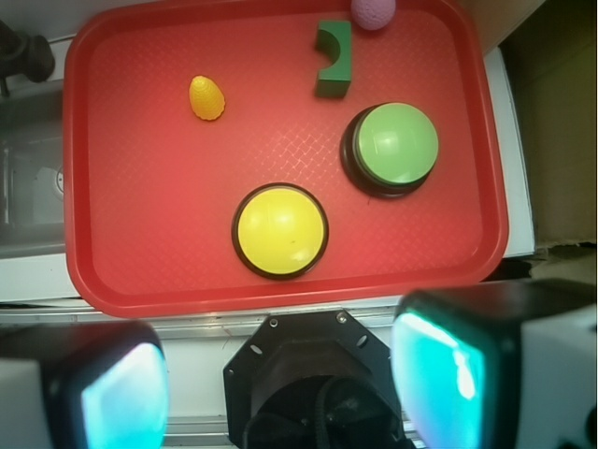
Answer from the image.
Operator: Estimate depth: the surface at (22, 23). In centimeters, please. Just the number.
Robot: 26.8
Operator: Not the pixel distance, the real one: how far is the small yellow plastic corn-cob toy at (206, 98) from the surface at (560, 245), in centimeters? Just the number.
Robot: 36.7
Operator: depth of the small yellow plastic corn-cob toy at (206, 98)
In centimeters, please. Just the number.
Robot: 26.6
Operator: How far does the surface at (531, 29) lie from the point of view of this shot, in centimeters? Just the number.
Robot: 28.2
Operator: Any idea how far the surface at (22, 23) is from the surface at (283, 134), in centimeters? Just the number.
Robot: 28.8
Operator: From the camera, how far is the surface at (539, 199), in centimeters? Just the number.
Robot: 29.5
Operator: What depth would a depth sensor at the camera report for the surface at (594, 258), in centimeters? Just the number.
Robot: 25.7
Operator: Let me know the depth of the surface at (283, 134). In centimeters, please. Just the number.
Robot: 29.4
